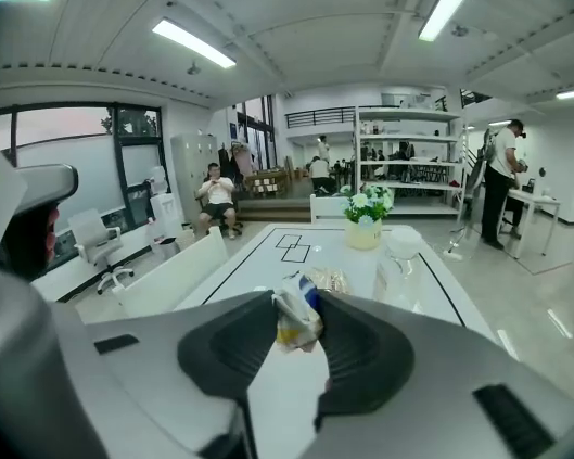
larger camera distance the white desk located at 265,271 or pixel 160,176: Pixel 160,176.
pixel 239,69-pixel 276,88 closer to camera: Pixel 239,69.
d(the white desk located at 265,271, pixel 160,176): 9.0 feet.
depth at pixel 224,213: 8.1 feet.
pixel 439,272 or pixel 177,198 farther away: Pixel 177,198.
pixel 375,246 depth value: 1.5 feet.
